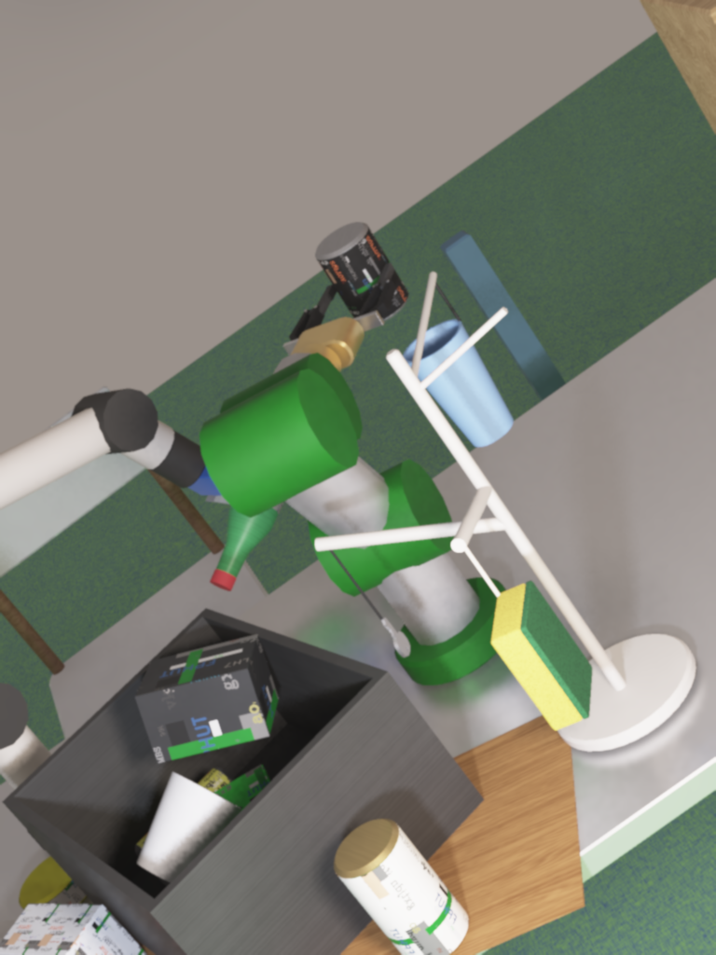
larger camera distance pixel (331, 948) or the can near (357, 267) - The can near (357, 267)
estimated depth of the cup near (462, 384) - 1.7 m
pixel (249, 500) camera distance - 1.8 m
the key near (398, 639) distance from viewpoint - 1.7 m
